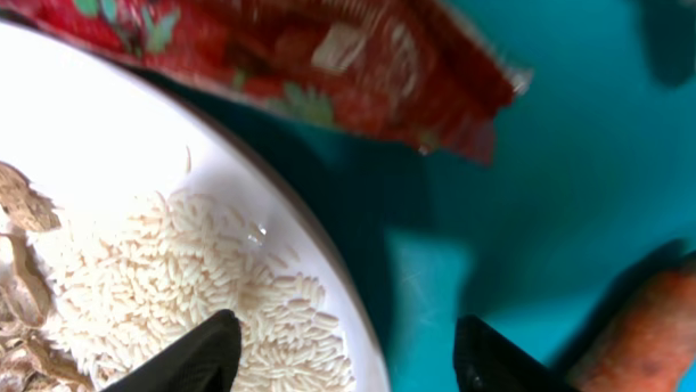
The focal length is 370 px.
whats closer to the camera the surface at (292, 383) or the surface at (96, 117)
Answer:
surface at (96, 117)
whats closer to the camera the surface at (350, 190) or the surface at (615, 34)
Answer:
surface at (615, 34)
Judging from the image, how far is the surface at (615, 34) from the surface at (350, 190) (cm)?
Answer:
6.1
